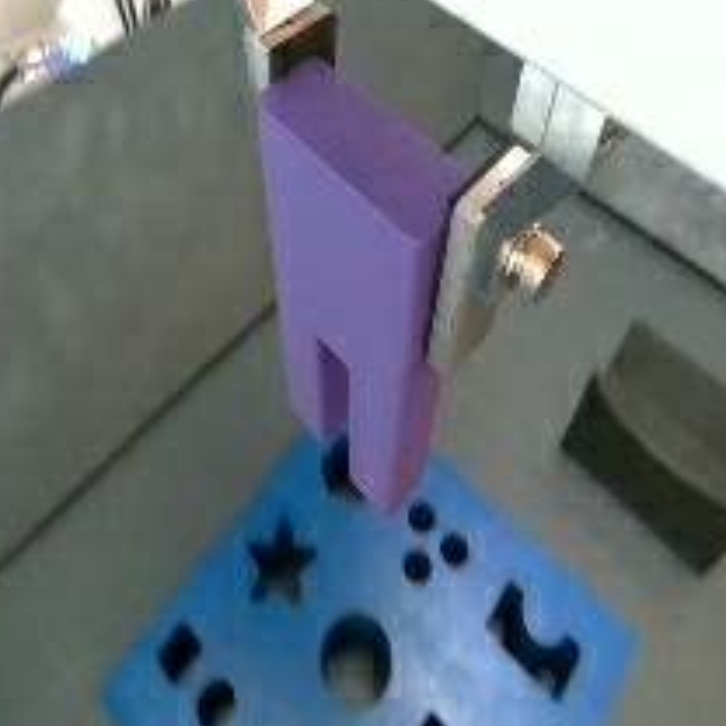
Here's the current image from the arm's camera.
i need the depth for pixel <668, 375>
I need it in cm.
Answer: 46.0 centimeters
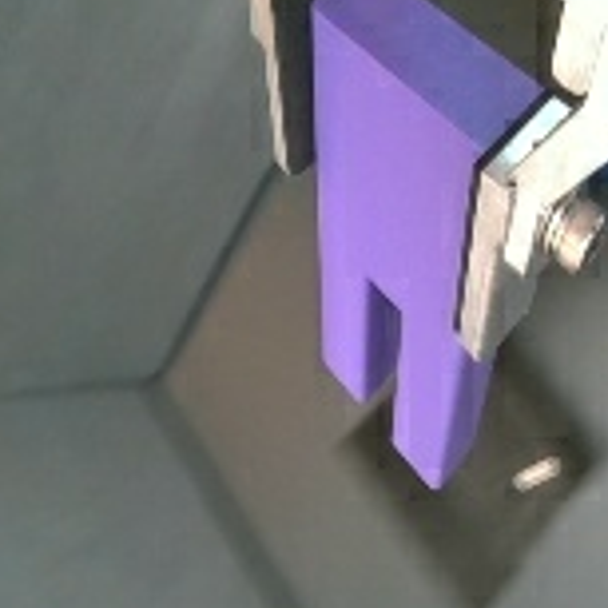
i need the depth for pixel <172, 152>
I need it in cm.
Answer: 46.1 centimeters
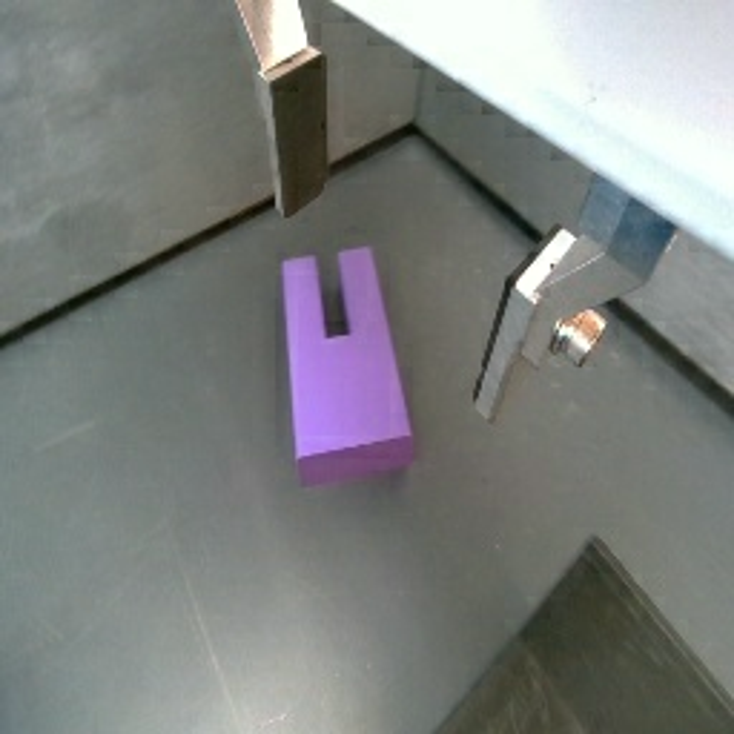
i need the depth for pixel <147, 640>
I need it in cm.
Answer: 17.8 centimeters
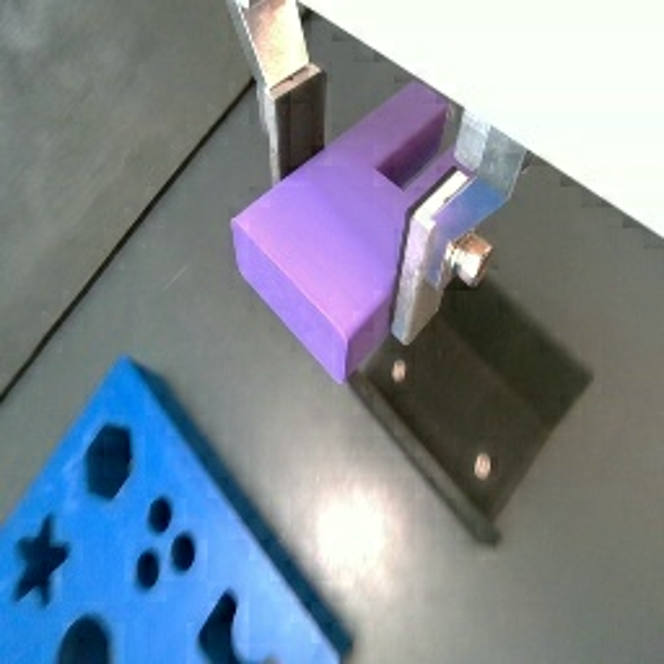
i need the depth for pixel <35, 577>
I need it in cm.
Answer: 29.4 centimeters
